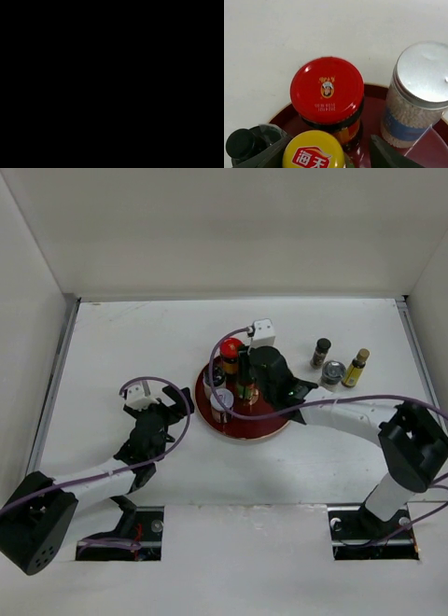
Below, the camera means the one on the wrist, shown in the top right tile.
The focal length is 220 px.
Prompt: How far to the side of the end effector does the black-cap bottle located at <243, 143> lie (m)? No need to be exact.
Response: 0.07 m to the left.

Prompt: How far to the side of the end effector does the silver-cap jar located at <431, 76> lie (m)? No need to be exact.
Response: 0.08 m to the right.

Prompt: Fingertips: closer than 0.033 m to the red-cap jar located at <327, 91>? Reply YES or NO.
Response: NO.

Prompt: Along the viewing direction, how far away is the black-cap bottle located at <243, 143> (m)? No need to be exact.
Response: 0.17 m.

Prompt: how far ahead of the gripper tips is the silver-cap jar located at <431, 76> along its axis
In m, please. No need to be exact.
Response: 0.05 m.

